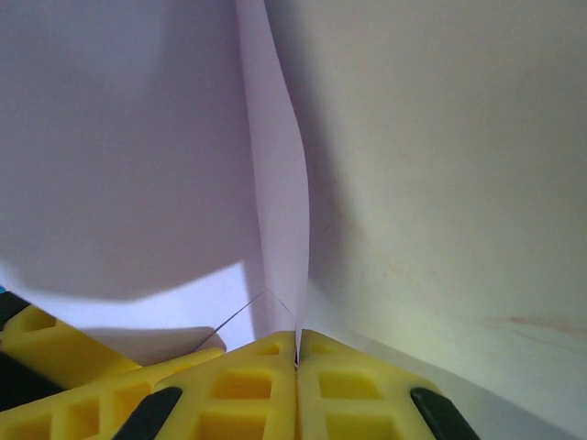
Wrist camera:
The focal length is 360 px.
range to the paper @ [275, 182]: 84 mm
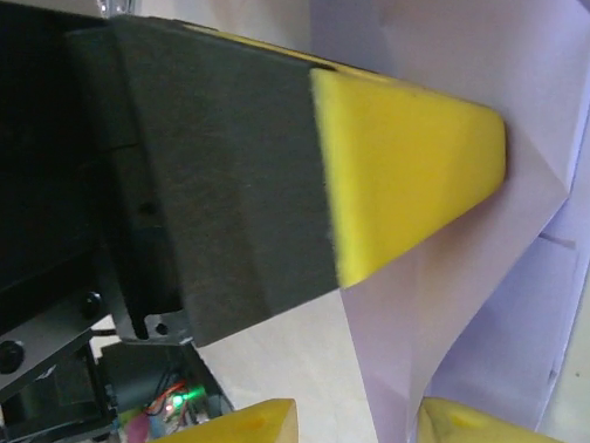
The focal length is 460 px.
range to the creased paper @ [494, 280]: 101 mm
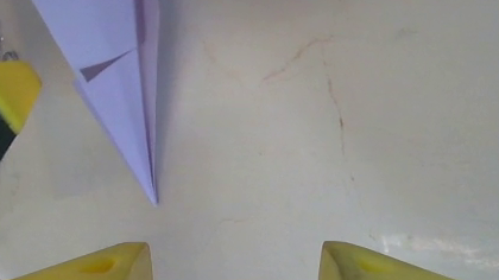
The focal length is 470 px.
range to the plane @ [107, 39]: 274 mm
